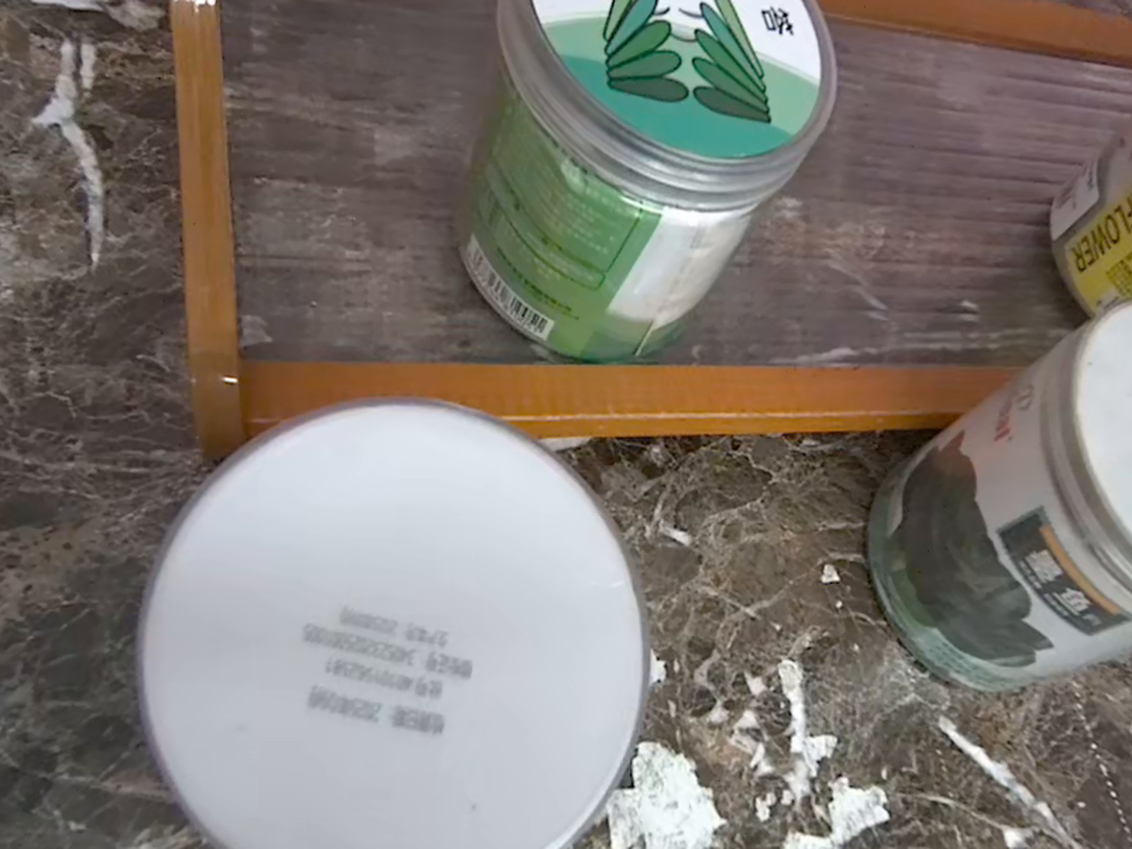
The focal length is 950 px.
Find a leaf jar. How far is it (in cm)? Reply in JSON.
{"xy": [667, 44], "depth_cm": 22.0}
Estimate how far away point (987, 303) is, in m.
0.374
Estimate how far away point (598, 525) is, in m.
0.181
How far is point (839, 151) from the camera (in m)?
0.371
